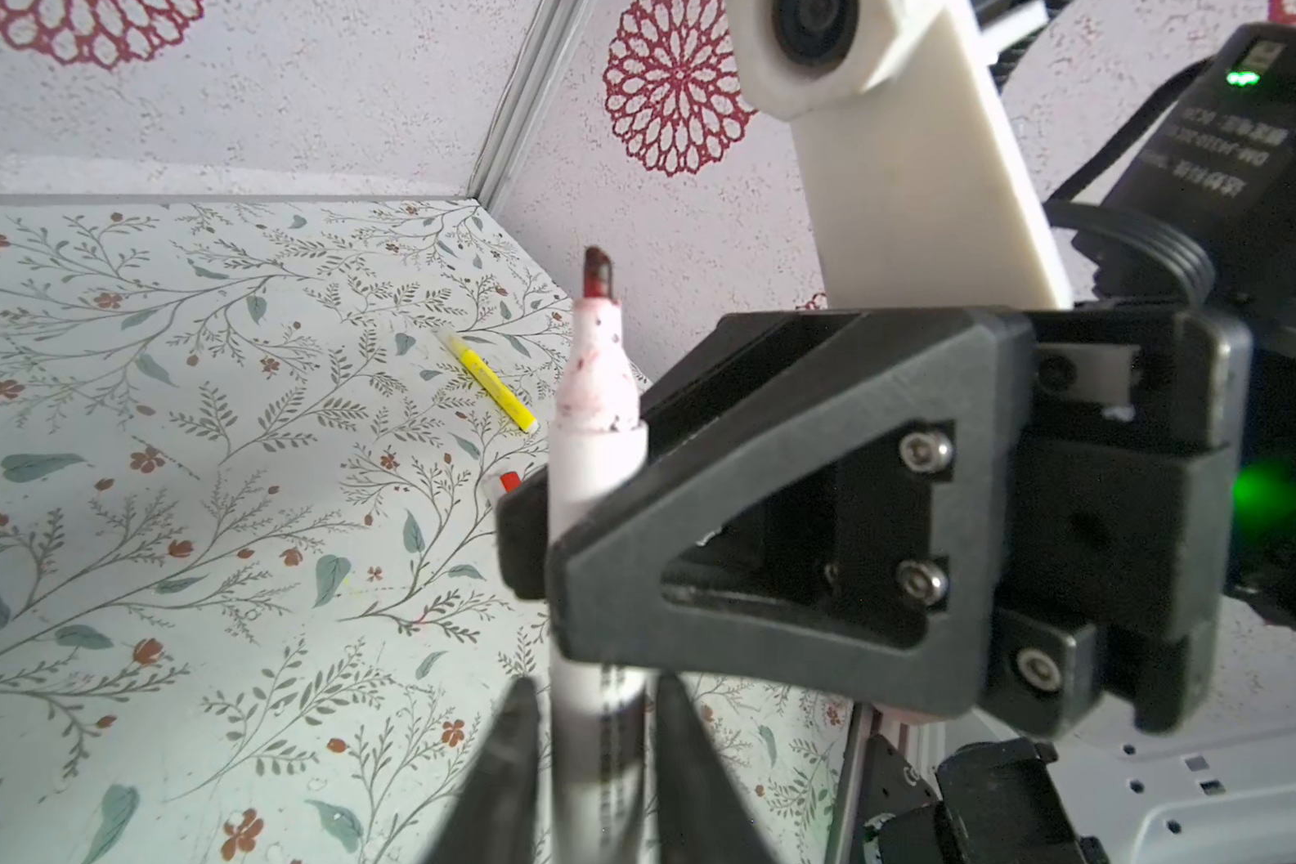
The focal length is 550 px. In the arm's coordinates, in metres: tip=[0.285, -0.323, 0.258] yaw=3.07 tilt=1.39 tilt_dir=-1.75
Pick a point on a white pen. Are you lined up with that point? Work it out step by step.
White pen: pixel (596, 431)
Going straight down, the gripper lands at: (597, 707)
Error right in the picture: about -0.021 m
Error up in the picture: about 0.019 m
Picture right, in the arm's axes = (cos(yaw), sin(yaw)) = (cos(3.07), sin(3.07)) = (-0.997, 0.072)
Picture up, in the arm's axes = (-sin(yaw), cos(yaw)) = (-0.072, -0.997)
Move = error right * picture right + error up * picture up = -0.021 * (-0.997, 0.072) + 0.019 * (-0.072, -0.997) = (0.020, -0.020) m
Target = tip + move = (0.285, -0.323) + (0.020, -0.020) = (0.305, -0.343) m
Length of the move = sqrt(0.020^2 + (-0.020)^2) = 0.028 m
Lined up (within 0.02 m)? 0.028 >= 0.02, so no
